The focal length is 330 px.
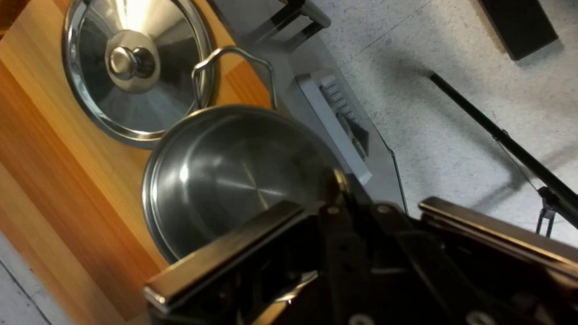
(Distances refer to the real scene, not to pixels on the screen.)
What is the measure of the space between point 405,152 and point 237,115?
2.002ft

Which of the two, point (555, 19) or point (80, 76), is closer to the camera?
point (80, 76)

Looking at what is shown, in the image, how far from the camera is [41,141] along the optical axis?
22.1 cm

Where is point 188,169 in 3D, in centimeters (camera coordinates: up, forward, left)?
(-0.4, 18.1, 5.4)

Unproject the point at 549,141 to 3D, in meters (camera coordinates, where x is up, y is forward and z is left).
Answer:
(0.041, 0.628, -0.496)

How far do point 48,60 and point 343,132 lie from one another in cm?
21.2

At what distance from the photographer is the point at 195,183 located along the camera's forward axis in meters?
0.18

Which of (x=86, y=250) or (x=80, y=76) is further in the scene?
(x=86, y=250)

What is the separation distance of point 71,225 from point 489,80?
69.3cm

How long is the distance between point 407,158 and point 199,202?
608 mm

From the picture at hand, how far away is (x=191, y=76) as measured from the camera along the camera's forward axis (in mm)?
180

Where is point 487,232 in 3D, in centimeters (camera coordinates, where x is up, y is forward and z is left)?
(-2.2, 10.3, -6.2)

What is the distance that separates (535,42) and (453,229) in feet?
2.06

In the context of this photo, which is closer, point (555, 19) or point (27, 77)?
point (27, 77)

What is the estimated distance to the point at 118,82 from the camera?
0.630ft

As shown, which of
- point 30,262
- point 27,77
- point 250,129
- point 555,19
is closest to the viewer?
point 250,129

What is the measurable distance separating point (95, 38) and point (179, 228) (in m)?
0.12

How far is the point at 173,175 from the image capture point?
7.06 inches

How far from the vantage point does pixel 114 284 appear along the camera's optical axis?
0.785ft

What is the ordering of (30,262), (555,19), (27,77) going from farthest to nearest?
(555,19), (30,262), (27,77)

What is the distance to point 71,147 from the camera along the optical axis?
21.5 cm

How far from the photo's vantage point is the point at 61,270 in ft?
0.82

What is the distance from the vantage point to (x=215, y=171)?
0.601 feet
